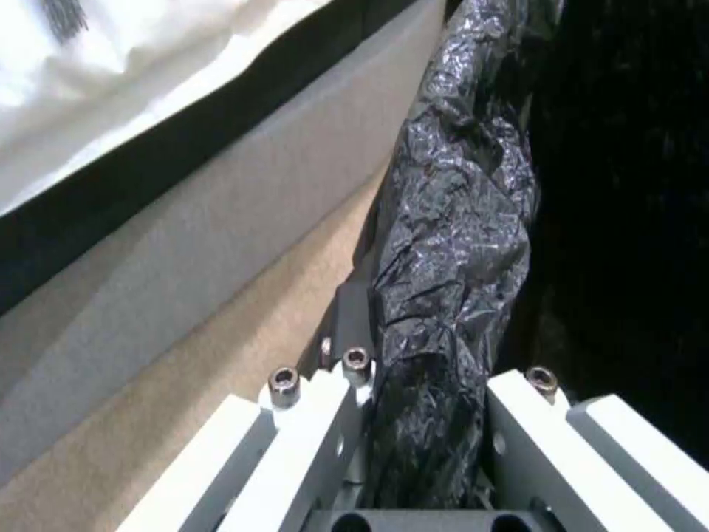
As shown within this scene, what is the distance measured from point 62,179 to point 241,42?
0.543 ft

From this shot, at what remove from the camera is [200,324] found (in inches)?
19.94

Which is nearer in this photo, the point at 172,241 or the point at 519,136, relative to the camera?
the point at 519,136

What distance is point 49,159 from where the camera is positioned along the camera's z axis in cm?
24.5

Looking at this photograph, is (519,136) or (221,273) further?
(221,273)

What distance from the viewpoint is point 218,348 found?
48.9 centimetres

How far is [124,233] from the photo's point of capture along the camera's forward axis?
1.209 feet

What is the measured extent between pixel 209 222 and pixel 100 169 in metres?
0.15

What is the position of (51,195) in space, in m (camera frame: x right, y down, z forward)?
(-0.232, -0.042, 0.271)

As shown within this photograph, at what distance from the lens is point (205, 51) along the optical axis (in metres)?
0.30

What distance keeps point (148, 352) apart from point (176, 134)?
0.746 ft

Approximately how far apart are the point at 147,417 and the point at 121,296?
0.12 metres

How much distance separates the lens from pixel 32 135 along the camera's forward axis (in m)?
0.22

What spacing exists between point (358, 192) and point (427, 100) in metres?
0.55

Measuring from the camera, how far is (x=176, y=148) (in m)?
0.35

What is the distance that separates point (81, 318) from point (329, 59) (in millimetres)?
391

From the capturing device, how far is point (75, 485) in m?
0.39

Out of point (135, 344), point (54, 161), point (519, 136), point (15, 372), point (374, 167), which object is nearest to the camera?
point (519, 136)

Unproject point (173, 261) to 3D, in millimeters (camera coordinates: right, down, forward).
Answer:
(-217, -8, 426)

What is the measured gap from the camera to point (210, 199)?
0.43 meters

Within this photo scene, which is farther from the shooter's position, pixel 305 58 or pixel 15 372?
pixel 305 58

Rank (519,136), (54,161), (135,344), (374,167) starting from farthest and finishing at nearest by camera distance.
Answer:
1. (374,167)
2. (135,344)
3. (54,161)
4. (519,136)

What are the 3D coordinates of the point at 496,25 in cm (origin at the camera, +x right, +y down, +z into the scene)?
(5.5, -7.2, 14.2)
